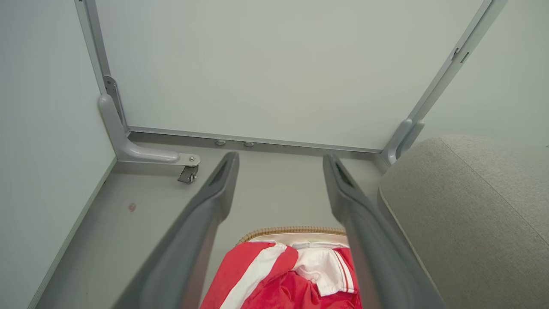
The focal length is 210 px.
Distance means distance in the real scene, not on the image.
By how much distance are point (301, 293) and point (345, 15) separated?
62.3 cm

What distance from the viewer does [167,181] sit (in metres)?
0.610

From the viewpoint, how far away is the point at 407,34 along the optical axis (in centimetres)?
57.0

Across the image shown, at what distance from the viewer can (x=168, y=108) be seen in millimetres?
612

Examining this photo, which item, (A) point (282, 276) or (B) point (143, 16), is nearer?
(A) point (282, 276)

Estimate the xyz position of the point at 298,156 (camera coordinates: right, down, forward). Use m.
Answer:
(0.092, 0.033, 0.831)

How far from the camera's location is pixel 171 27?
0.479 m

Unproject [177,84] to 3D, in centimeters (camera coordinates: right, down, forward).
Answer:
(-26.9, -17.4, 57.0)

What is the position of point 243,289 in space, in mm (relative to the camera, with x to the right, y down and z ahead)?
(-45, 202, 293)

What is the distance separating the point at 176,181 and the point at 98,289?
11.73 inches

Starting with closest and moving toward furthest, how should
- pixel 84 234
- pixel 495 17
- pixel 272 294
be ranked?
pixel 272 294 < pixel 84 234 < pixel 495 17

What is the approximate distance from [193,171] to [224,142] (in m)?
0.211

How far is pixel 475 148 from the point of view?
452mm

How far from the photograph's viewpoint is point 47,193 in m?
0.316

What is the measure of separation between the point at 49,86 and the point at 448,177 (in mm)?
748

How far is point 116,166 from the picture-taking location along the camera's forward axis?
1.981 feet

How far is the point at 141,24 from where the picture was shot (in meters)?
0.465

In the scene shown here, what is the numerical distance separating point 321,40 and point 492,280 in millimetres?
609

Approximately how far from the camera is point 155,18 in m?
0.462

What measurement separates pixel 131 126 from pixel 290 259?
0.602 metres

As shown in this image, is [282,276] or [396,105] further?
[396,105]

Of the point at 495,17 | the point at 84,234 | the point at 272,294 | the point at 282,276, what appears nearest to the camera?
the point at 272,294

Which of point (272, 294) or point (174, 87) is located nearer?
point (272, 294)
